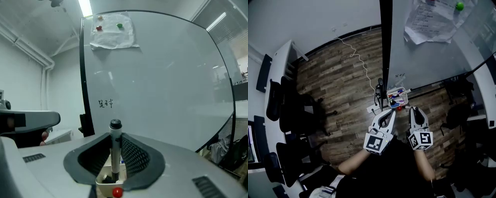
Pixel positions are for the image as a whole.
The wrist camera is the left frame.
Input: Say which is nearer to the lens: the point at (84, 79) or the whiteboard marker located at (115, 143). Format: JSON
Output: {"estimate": "whiteboard marker located at (115, 143)"}
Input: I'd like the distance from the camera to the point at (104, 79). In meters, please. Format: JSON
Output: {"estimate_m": 0.254}
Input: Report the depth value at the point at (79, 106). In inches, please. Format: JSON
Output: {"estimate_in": 71.8}
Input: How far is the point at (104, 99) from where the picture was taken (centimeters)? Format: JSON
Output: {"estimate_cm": 24.9}
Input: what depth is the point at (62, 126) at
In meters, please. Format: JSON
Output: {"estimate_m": 1.691}
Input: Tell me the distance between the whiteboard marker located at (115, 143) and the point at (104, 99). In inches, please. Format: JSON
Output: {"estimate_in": 6.8}
